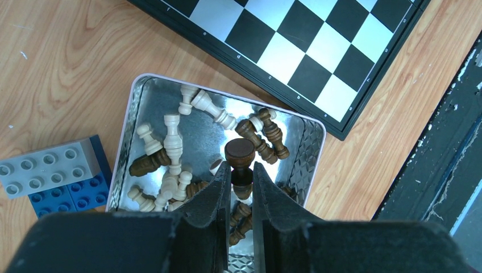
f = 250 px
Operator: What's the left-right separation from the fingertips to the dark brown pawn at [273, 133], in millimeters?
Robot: 29 mm to the right
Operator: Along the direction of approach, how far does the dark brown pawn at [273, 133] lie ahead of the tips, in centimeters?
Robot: approximately 7.6 cm
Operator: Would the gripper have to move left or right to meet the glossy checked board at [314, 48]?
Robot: right
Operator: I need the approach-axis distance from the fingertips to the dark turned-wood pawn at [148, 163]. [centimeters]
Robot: approximately 4.5 cm
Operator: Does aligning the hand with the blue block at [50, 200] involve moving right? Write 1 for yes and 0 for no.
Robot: 0
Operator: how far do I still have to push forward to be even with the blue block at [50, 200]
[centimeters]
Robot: approximately 1.2 cm
